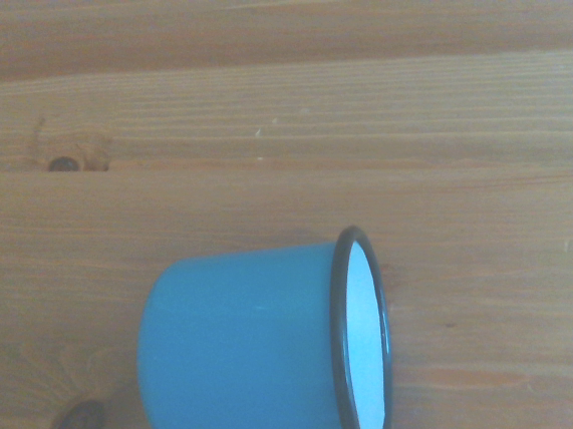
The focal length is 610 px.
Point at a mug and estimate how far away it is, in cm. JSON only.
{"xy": [251, 356], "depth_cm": 20.6}
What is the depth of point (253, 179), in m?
0.307
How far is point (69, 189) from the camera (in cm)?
32.7
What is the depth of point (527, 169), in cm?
28.2
